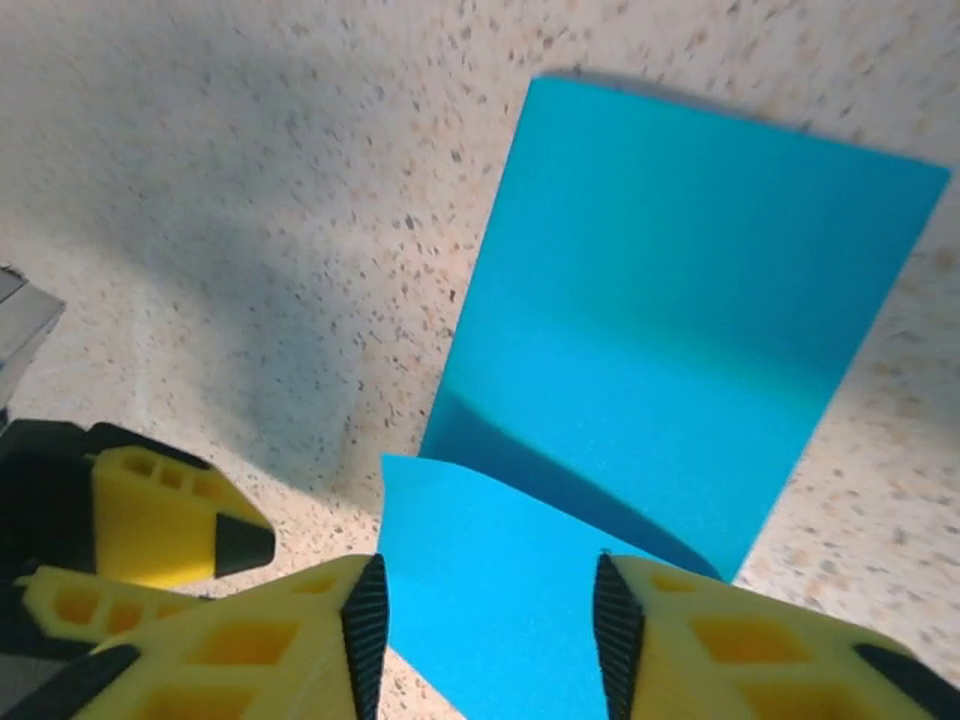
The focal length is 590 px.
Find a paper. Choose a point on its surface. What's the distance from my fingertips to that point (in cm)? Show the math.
Where the fingertips would meet: pixel (490, 584), depth ≈ 9.3 cm
Paper: pixel (684, 273), depth ≈ 14.2 cm
Forward = object depth − fingertip depth = 14.2 − 9.3 = 4.9 cm
Right of the fingertips ≈ 4.8 cm
Down from the fingertips ≈ -5.7 cm
Straight-line distance = √(forward² + right² + down²) = √(4.9² + 4.8² + (-5.7)²) = 8.9 cm
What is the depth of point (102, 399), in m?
0.341
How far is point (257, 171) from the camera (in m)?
0.236
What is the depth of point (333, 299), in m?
0.216
